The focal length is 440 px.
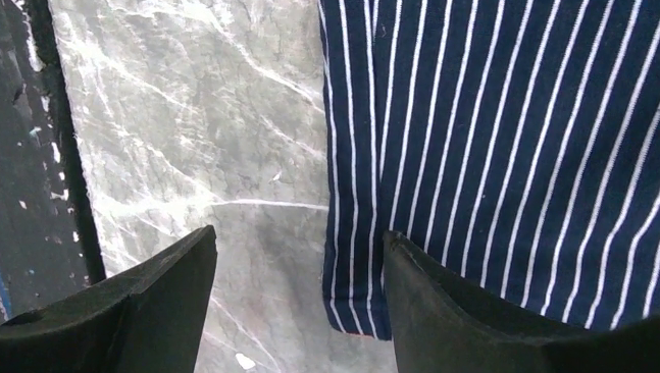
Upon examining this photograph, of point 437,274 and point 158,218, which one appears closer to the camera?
point 437,274

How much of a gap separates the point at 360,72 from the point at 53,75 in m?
0.12

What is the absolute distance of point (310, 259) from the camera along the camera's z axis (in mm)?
174

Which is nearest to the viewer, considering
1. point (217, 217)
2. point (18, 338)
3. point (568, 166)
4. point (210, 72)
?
point (18, 338)

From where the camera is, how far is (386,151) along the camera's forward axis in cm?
14.2

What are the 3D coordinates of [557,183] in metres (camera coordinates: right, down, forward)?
(0.066, -0.001, 0.130)

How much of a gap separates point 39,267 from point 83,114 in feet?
0.32

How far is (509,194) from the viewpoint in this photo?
135 millimetres

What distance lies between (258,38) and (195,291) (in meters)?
0.08

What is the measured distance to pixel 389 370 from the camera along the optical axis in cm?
18.8

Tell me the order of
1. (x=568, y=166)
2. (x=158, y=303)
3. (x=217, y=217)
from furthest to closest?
(x=217, y=217) → (x=568, y=166) → (x=158, y=303)

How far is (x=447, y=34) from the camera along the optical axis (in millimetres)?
123

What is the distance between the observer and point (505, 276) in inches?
5.73

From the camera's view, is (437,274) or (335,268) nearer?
(437,274)

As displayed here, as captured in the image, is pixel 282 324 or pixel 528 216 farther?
pixel 282 324

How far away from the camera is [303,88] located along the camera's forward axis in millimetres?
145

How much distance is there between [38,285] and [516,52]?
24.7cm

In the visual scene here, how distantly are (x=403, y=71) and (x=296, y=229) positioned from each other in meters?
0.07

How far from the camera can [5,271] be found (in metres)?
0.23

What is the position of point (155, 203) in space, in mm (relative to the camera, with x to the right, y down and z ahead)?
(-73, 7, 183)

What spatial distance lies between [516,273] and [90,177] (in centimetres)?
17.1

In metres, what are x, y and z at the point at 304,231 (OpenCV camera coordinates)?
(-0.010, 0.017, 0.169)

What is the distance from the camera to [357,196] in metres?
0.15
